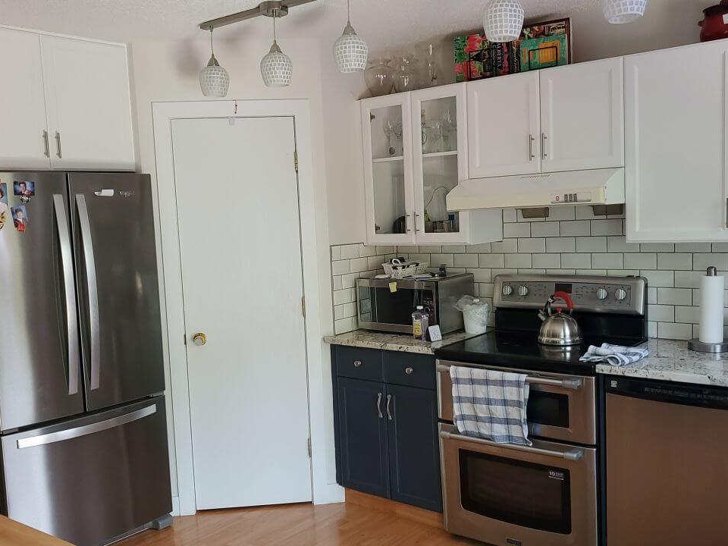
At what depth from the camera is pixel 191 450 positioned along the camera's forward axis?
12.4 ft

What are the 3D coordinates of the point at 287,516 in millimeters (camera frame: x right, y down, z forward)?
(-400, 1269, 3745)

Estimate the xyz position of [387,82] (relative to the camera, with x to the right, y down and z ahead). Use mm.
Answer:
(123, -1011, 3805)

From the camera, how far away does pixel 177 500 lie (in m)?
3.78

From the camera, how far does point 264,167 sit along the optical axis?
12.2 feet

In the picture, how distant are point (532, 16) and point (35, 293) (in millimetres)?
2564

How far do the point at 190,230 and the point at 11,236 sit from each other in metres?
0.87

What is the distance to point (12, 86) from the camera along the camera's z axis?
315 cm

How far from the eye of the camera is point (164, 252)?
366cm

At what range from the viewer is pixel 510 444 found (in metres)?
3.10

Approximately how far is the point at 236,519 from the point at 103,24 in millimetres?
2486

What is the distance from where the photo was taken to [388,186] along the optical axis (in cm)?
380

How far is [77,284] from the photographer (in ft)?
10.7

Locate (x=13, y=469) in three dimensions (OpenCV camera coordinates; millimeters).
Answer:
(-1500, 839, 3102)

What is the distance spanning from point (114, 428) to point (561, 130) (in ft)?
8.14

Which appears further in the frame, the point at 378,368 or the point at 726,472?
the point at 378,368

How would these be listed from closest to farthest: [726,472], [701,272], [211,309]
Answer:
[726,472]
[701,272]
[211,309]

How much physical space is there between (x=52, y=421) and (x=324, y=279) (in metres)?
1.47

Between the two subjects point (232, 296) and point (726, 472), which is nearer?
point (726, 472)

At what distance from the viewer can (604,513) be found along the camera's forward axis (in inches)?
115

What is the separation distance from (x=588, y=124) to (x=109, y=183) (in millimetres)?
2182

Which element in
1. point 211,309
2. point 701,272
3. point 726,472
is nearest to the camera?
point 726,472
